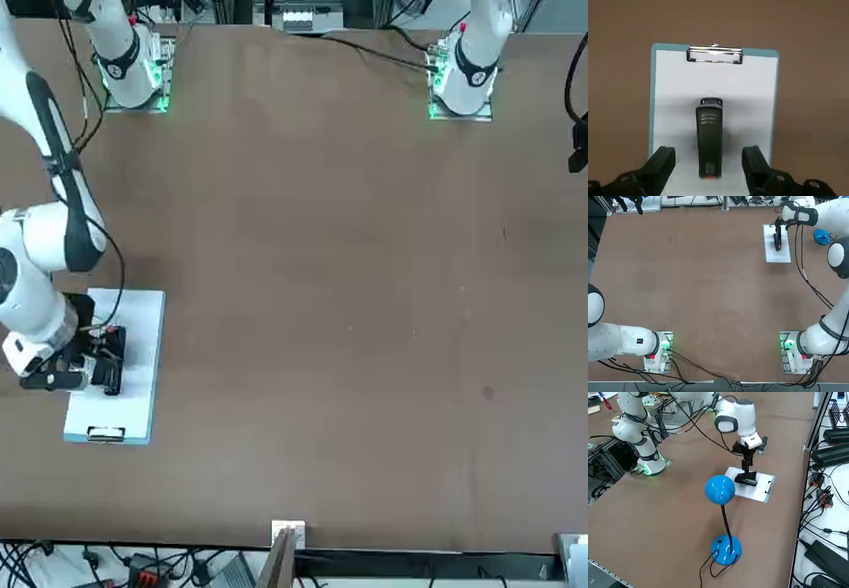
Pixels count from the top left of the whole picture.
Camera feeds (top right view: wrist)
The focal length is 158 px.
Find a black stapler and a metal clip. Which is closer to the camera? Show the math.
Black stapler: at (709, 135), depth ≈ 20.7 cm
Metal clip: at (715, 54), depth ≈ 27.1 cm
Compare the depths: 20.7 < 27.1
Answer: black stapler
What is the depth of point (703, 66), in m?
0.273
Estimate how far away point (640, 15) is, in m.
0.269
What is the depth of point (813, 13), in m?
0.274
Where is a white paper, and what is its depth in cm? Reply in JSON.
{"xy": [678, 81], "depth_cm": 27.5}
